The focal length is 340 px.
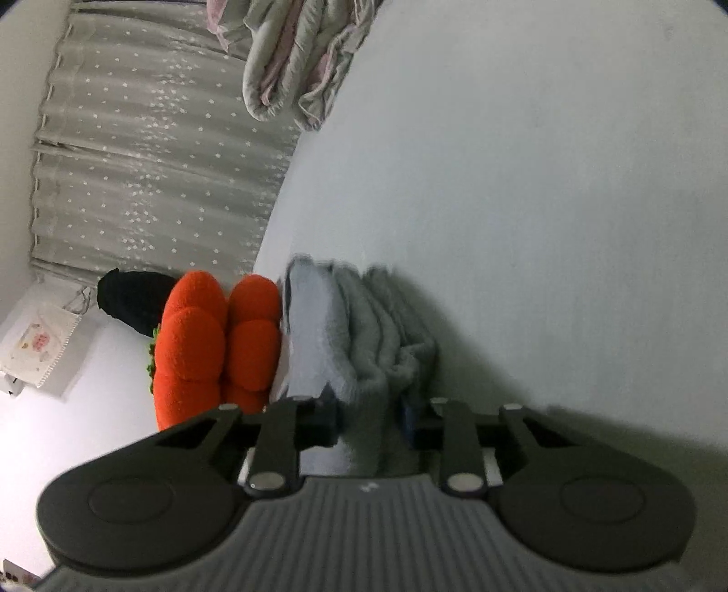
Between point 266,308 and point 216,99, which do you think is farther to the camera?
point 216,99

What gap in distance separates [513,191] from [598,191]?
53 millimetres

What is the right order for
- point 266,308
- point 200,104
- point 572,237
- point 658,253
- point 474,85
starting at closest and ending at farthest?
1. point 658,253
2. point 572,237
3. point 474,85
4. point 266,308
5. point 200,104

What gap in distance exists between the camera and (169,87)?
1.561 meters

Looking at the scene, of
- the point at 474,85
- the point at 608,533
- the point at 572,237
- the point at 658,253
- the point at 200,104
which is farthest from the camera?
the point at 200,104

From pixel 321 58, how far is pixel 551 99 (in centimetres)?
77.9

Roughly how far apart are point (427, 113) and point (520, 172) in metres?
0.152

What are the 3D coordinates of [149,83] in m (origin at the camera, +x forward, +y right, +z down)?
(1.499, -1.406, -1.405)

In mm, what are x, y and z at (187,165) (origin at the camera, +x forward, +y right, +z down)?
(1892, -1195, -905)

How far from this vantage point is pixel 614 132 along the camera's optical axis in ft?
0.342

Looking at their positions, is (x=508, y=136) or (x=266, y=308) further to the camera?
(x=266, y=308)

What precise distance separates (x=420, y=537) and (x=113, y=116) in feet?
8.581

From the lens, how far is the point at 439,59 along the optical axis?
0.267m

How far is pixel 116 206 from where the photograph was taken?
1894 mm

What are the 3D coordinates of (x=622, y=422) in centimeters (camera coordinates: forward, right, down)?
(8.6, 8.7, 4.1)

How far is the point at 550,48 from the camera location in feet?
0.453

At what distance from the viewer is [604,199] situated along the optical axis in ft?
0.359

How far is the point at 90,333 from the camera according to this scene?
1.955 meters

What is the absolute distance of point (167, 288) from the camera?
218.8 cm

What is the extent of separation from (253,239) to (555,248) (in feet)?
7.756

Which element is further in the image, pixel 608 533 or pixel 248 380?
pixel 248 380

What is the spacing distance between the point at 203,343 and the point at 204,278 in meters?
0.126

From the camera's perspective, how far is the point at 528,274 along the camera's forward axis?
143 mm
